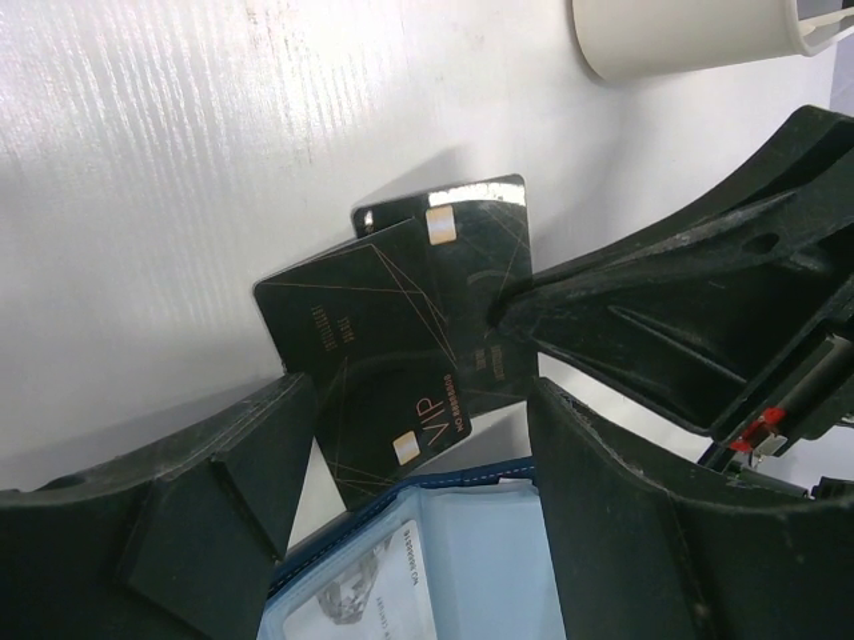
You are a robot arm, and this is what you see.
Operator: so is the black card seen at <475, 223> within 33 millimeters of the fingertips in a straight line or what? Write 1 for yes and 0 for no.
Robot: 0
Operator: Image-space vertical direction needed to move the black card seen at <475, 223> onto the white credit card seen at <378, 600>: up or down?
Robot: down
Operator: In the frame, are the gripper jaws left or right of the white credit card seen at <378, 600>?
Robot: right
